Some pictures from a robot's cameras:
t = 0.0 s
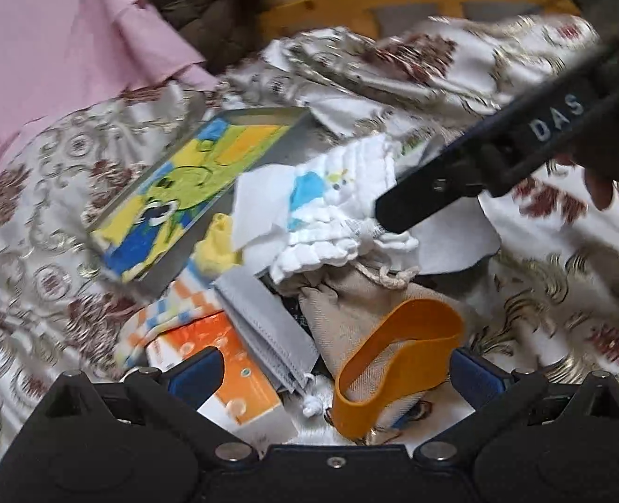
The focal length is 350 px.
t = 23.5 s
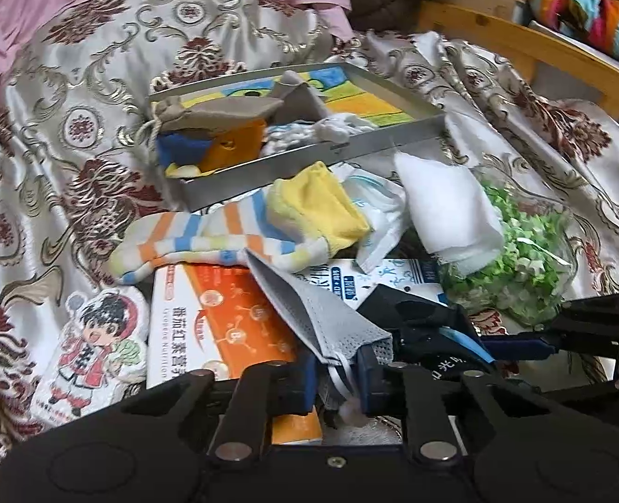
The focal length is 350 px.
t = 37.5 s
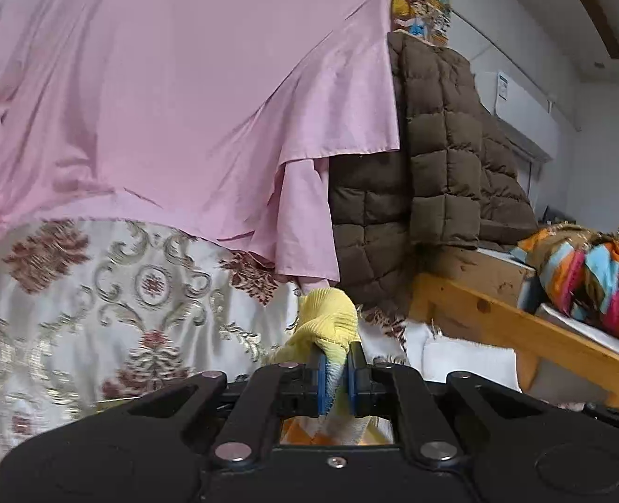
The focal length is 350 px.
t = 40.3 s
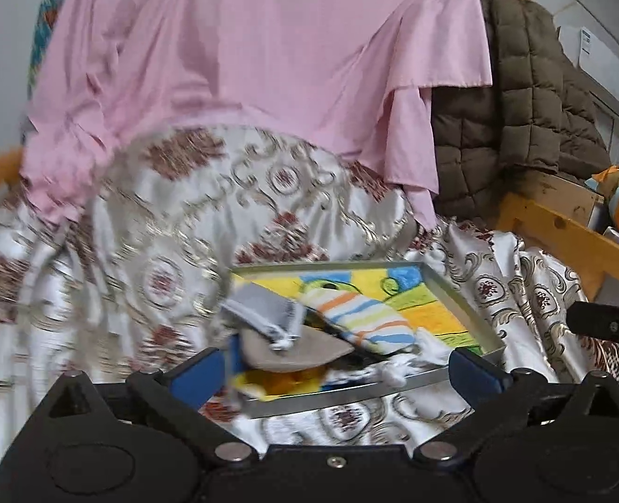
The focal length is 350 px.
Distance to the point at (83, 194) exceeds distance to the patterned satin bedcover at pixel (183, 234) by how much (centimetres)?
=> Subtracting the depth of the patterned satin bedcover at pixel (183, 234) from that of the point at (83, 194) gives 8 cm.
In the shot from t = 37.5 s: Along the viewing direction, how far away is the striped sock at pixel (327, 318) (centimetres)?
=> Looking through the camera, the striped sock at pixel (327, 318) is about 15 cm away.
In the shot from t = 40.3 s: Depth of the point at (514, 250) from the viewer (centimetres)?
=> The estimated depth of the point at (514, 250) from the camera is 57 cm.
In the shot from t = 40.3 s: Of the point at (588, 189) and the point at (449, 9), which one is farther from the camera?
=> Of the point at (449, 9) and the point at (588, 189), the more distant from the viewpoint is the point at (449, 9).
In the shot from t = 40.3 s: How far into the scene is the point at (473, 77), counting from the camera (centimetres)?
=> In camera coordinates, the point at (473, 77) has a depth of 68 cm.
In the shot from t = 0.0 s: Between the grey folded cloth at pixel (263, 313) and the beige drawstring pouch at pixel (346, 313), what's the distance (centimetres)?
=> The real-world distance between the grey folded cloth at pixel (263, 313) and the beige drawstring pouch at pixel (346, 313) is approximately 6 cm.
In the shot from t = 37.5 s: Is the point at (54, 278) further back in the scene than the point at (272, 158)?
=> No
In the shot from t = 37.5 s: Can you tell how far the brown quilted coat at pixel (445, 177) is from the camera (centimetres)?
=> The brown quilted coat at pixel (445, 177) lies at roughly 62 cm from the camera.
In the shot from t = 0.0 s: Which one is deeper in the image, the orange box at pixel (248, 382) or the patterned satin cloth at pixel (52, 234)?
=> Of the pair the patterned satin cloth at pixel (52, 234) and the orange box at pixel (248, 382), the one farther out is the patterned satin cloth.
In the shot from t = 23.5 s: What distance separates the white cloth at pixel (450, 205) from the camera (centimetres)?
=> The white cloth at pixel (450, 205) sits 22 cm from the camera.
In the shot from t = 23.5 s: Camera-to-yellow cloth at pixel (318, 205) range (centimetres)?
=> The camera sees the yellow cloth at pixel (318, 205) at a depth of 24 cm.
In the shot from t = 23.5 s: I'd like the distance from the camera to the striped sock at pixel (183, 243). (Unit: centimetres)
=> The camera depth at the striped sock at pixel (183, 243) is 20 cm.
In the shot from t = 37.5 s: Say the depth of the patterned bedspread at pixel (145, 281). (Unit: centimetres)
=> Measured from the camera, the patterned bedspread at pixel (145, 281) is 50 cm away.
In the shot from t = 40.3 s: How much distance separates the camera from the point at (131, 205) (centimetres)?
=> The point at (131, 205) has a depth from the camera of 51 cm.
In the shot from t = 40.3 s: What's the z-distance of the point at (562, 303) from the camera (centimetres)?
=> Measured from the camera, the point at (562, 303) is 46 cm away.
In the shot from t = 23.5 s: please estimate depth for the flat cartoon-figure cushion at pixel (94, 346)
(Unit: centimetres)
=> Relative to the camera, the flat cartoon-figure cushion at pixel (94, 346) sits at a depth of 16 cm.
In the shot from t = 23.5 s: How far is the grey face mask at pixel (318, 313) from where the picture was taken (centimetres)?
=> The z-distance from the camera to the grey face mask at pixel (318, 313) is 15 cm.
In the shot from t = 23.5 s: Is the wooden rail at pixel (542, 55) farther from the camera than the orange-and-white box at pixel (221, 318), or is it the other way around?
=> Measured from the camera, the farther of the wooden rail at pixel (542, 55) and the orange-and-white box at pixel (221, 318) is the wooden rail.
